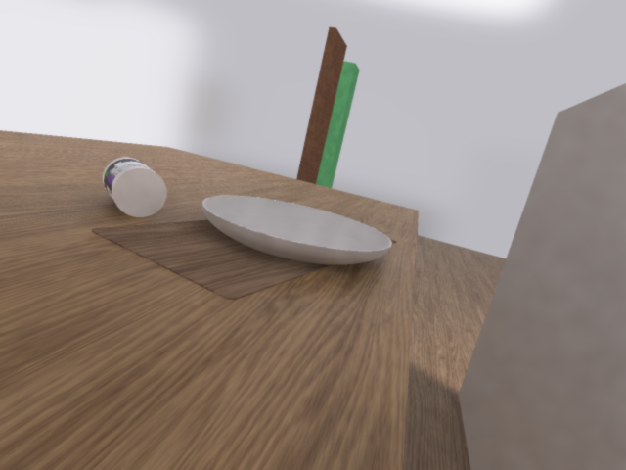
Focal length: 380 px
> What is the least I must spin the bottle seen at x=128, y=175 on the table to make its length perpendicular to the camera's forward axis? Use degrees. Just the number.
55
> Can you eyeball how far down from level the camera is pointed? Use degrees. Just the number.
13
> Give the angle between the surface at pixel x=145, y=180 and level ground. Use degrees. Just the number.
90
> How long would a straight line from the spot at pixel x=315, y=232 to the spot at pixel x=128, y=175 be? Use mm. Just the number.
276
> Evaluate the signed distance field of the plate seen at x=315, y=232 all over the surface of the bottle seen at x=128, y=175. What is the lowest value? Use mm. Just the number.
46
